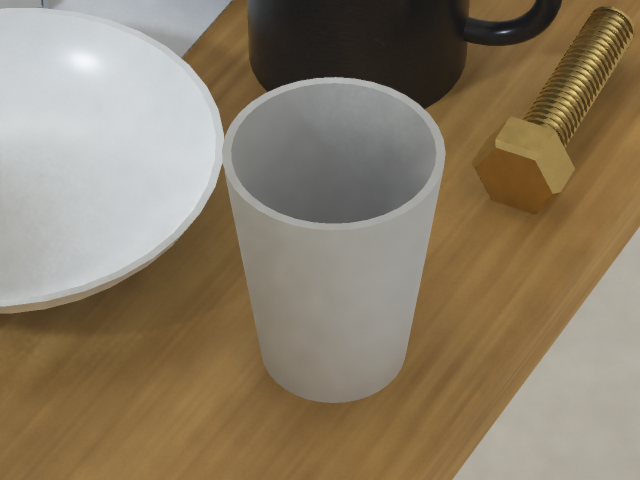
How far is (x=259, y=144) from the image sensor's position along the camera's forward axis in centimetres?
86.3

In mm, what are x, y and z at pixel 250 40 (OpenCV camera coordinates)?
(-27, -79, 1004)

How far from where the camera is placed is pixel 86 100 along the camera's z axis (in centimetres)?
98.2

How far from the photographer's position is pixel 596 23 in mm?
996

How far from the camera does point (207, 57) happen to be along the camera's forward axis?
1018 mm

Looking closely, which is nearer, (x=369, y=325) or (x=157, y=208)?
(x=369, y=325)

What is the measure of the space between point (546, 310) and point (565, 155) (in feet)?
0.203

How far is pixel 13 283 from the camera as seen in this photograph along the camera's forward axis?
923 mm

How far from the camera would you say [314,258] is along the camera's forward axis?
2.708 ft

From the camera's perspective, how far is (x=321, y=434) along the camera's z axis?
87.9cm

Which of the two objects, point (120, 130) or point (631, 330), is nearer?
point (120, 130)

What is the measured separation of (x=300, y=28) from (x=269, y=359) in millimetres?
143

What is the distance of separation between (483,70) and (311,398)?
186 mm

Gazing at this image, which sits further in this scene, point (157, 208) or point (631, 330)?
point (631, 330)

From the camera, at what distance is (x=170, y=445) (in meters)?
0.875

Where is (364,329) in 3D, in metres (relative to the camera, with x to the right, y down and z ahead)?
(0.015, 0.030, 0.858)

